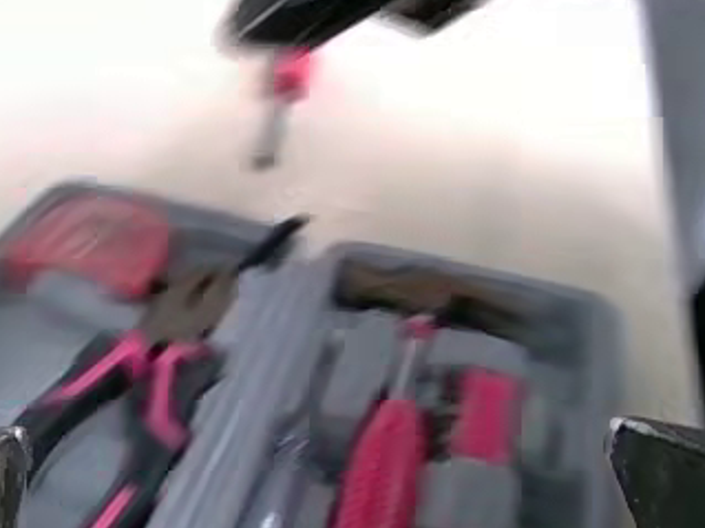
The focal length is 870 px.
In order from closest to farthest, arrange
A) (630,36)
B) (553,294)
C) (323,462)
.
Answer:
(323,462) → (553,294) → (630,36)

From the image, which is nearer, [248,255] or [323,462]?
[323,462]

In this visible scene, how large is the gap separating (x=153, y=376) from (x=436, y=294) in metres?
0.117

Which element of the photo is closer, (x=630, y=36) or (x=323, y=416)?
(x=323, y=416)

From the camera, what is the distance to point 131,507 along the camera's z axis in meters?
0.247

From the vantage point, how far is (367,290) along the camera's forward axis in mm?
350

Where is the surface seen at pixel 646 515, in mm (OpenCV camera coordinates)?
(32, 28, 96)

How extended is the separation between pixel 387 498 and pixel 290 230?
138 mm

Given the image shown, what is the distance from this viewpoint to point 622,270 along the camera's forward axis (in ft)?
1.354

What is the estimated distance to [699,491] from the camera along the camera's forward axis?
0.282 feet

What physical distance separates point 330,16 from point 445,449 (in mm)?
141

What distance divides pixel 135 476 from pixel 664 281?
260 mm

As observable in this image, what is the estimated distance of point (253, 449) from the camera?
270mm

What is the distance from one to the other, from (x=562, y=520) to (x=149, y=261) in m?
0.183

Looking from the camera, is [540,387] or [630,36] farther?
[630,36]

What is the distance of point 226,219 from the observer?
37.2cm

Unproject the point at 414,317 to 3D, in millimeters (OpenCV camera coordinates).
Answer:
(23, 22, 340)

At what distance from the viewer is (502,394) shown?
304 mm

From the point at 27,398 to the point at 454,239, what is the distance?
0.694 feet

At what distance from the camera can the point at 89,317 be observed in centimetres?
32.8

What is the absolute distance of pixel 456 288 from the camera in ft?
1.147

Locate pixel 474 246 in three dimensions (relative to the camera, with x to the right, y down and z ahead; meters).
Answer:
(0.055, -0.006, 0.414)

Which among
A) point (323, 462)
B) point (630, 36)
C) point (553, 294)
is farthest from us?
point (630, 36)
